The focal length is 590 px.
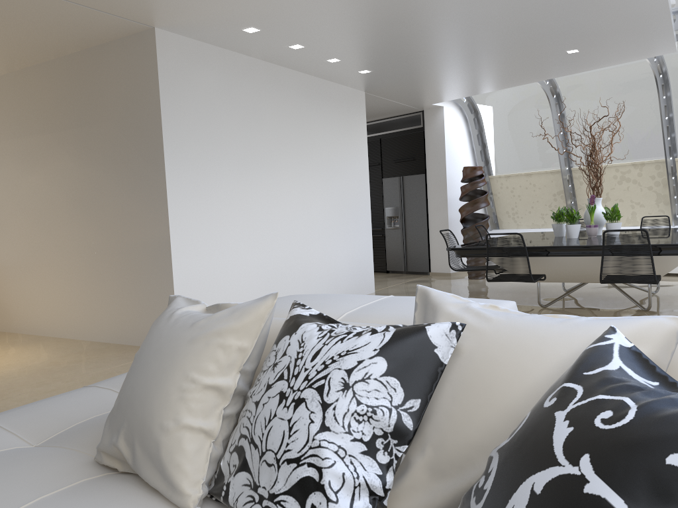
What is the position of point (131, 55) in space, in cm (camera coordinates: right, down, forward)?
(-190, -182, 538)

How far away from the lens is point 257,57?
6.32 metres

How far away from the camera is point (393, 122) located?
1138 cm

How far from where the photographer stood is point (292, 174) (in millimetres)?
6919

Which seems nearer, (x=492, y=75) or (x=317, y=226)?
(x=317, y=226)

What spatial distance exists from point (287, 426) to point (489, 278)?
459 cm

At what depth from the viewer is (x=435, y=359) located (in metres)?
1.25

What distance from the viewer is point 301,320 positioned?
1522 millimetres

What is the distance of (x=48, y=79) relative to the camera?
6.06 metres

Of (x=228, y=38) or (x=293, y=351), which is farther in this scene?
(x=228, y=38)

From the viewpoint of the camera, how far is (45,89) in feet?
20.0

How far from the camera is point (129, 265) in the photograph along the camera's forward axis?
5639 mm

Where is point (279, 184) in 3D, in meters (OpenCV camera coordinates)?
(-0.68, -0.79, 6.69)

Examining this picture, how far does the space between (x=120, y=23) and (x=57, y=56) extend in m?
1.29

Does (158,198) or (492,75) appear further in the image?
(492,75)

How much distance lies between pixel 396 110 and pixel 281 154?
3.96m

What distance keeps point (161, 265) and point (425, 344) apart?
453 centimetres

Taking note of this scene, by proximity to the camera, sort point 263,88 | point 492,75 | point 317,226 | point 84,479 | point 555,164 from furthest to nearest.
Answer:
1. point 555,164
2. point 492,75
3. point 317,226
4. point 263,88
5. point 84,479

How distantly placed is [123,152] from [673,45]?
6.19m

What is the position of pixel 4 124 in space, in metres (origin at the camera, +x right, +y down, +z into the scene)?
(-3.72, -1.44, 6.54)

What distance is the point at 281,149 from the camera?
22.1ft

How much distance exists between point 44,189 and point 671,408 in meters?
6.60

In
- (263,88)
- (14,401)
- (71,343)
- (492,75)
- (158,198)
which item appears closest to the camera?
(14,401)
